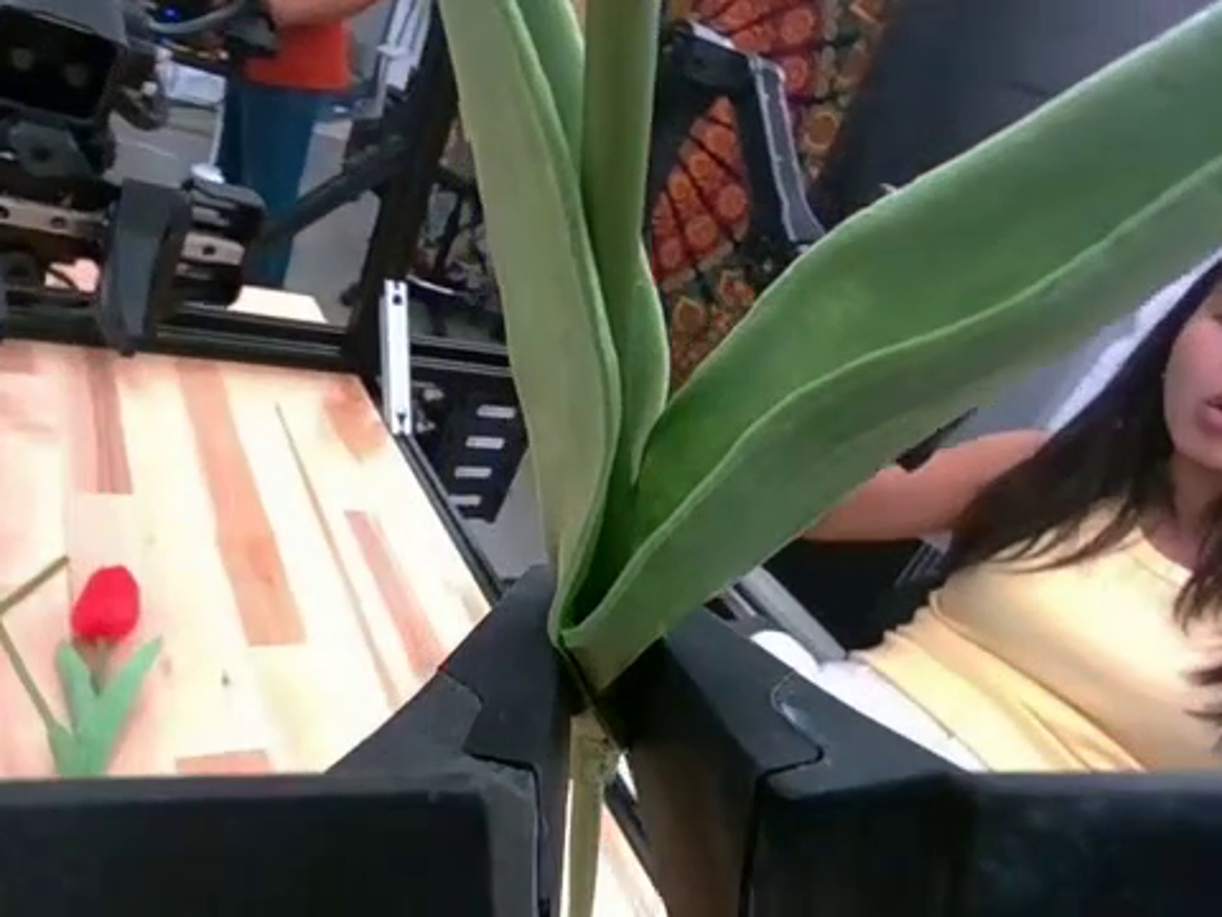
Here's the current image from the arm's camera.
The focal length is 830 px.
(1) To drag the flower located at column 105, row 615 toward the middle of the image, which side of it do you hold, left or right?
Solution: right
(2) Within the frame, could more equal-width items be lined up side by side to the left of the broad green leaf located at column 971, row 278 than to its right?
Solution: yes
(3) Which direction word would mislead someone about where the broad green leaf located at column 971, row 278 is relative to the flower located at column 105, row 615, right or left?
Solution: left
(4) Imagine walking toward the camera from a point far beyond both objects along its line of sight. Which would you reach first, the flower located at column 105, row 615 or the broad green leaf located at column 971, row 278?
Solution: the flower
